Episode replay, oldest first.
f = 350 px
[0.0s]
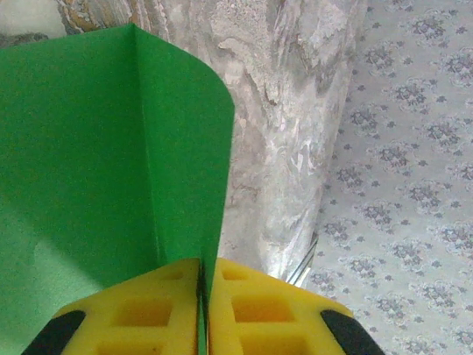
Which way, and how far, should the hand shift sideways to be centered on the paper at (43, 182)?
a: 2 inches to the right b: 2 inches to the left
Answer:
b
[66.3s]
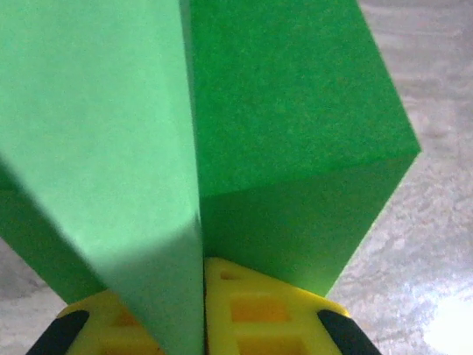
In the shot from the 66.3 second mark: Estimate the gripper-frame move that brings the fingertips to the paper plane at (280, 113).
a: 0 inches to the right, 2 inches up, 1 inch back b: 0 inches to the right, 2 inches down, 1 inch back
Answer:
a
